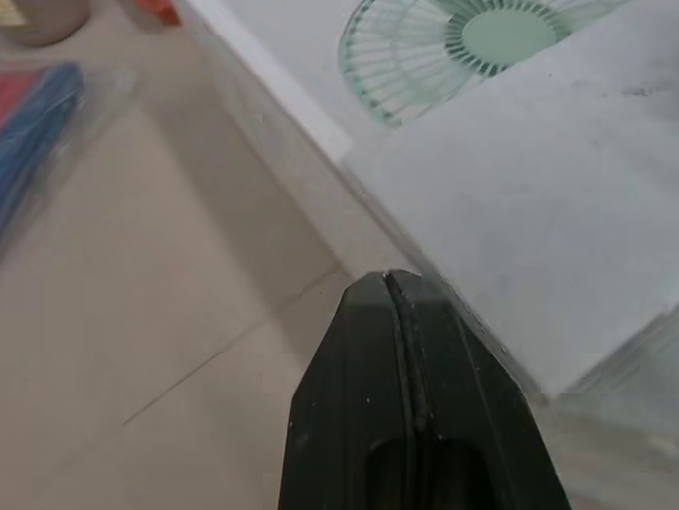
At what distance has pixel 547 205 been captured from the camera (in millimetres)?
112

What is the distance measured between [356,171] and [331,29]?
0.066 metres

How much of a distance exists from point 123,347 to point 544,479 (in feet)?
0.708

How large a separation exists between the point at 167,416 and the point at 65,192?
0.513ft

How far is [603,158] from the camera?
0.119 m

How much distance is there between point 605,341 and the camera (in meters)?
0.090

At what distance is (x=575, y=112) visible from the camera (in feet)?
0.425

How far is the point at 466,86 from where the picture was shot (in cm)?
14.1

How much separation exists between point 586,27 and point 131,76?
0.292m

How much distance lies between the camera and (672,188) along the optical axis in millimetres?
113

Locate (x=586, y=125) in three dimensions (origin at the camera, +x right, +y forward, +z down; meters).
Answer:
(0.066, 0.126, -0.035)

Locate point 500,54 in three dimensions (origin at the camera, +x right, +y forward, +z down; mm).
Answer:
(50, 148, -62)

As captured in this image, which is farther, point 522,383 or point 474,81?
point 474,81

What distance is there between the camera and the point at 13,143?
288 millimetres

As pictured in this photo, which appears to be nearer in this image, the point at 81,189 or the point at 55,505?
the point at 55,505

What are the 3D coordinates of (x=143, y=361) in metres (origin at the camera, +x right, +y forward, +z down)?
(-0.089, 0.225, 0.048)

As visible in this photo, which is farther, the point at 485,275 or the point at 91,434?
the point at 91,434

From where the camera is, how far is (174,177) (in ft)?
0.925

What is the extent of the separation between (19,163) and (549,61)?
29.0 cm

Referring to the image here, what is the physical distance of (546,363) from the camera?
88mm

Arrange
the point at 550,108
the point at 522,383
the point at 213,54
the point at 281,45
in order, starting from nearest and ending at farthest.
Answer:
the point at 522,383, the point at 550,108, the point at 281,45, the point at 213,54

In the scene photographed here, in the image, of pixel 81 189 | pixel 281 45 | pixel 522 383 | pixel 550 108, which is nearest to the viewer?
pixel 522 383

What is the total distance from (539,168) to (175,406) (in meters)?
0.172
